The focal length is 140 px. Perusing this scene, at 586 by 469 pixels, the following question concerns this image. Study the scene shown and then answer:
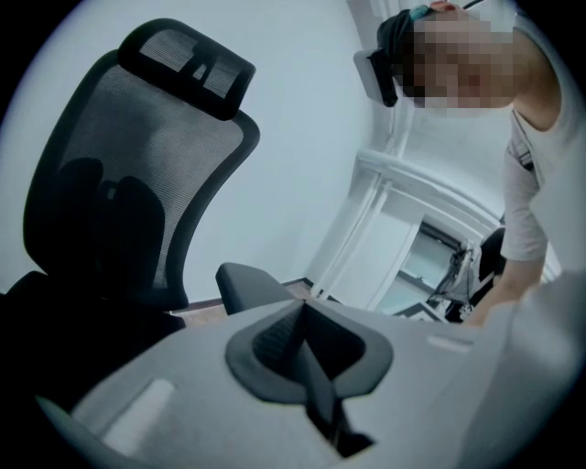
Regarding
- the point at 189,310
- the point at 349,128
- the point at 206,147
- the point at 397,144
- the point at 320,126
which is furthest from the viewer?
the point at 397,144

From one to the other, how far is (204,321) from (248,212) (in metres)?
0.762

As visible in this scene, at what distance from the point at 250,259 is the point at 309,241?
0.820m

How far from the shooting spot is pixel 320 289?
78.42 inches

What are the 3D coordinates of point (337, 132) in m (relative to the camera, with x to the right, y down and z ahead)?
(0.377, -0.965, 1.096)

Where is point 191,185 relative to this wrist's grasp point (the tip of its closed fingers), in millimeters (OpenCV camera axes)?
(-253, -166, 152)

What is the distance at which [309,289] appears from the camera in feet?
6.738

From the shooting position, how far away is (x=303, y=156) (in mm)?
964

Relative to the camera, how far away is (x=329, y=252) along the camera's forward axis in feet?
6.776

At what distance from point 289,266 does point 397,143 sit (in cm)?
229.2

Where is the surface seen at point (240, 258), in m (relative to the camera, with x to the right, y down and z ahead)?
(-0.415, 0.179, 0.946)

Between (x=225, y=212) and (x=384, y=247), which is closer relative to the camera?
(x=225, y=212)

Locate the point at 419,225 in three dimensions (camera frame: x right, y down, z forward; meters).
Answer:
(1.775, -0.122, 1.602)

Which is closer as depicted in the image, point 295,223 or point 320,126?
point 320,126

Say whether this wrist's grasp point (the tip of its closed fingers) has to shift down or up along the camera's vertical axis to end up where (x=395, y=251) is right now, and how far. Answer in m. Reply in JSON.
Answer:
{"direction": "down", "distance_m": 0.194}

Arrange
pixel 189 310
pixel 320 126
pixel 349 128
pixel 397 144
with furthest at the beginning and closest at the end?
pixel 397 144, pixel 349 128, pixel 320 126, pixel 189 310

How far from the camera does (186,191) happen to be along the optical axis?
0.256m

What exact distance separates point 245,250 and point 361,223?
1.574m

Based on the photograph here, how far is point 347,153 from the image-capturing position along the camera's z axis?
1398 millimetres

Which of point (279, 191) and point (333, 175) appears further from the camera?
point (333, 175)

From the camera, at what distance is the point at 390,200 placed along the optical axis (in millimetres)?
1823

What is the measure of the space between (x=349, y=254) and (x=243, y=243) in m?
1.526

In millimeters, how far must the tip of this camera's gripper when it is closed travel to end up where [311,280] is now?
2147

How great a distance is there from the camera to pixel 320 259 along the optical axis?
6.906 ft

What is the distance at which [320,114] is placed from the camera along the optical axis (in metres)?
0.854

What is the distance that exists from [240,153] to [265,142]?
1.617 ft

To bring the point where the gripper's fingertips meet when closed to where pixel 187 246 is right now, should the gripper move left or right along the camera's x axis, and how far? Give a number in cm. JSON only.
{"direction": "left", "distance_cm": 25.5}
